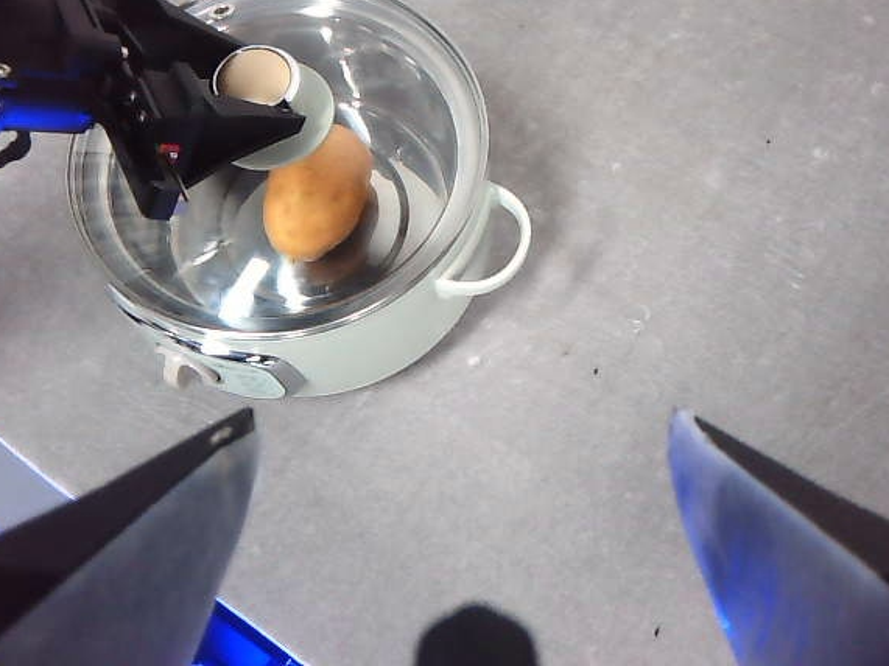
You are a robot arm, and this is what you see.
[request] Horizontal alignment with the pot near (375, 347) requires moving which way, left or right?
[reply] left
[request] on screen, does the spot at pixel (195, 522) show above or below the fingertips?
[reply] In the shot, the spot at pixel (195, 522) is below the fingertips.
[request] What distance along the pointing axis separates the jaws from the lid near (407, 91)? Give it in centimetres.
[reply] 34.8 centimetres in the pointing direction.
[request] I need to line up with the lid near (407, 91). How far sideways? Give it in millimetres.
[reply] Estimate: 36 millimetres to the left.
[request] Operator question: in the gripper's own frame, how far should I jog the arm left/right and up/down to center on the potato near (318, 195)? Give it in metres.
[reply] It's 0.088 metres to the left and 0.028 metres down in the gripper's frame.
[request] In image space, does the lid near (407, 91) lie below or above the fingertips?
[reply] In the frame, the lid near (407, 91) is above the fingertips.
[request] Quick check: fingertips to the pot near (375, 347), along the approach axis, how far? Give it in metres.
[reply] 0.253 metres more.
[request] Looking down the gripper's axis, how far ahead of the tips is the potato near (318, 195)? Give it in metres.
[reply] Close to 0.302 metres.
